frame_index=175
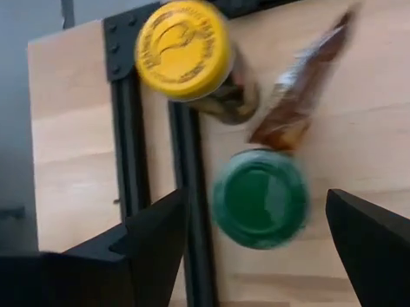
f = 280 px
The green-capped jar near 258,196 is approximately 4 cm in width.
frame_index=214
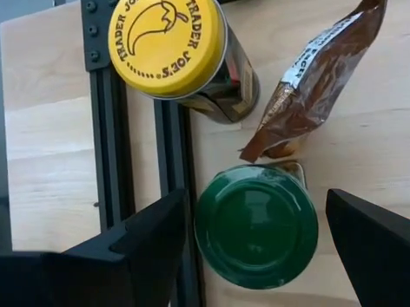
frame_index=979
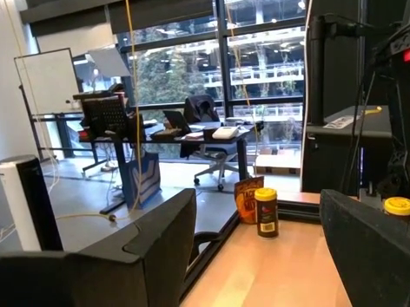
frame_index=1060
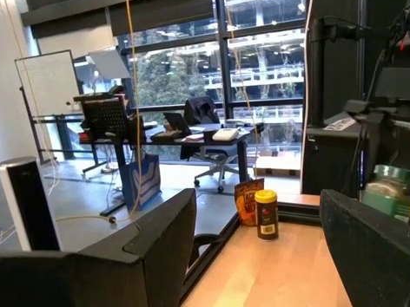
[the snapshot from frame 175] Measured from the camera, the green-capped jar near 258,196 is 12 cm away.
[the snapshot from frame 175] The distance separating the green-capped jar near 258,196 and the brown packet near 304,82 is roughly 6 cm.
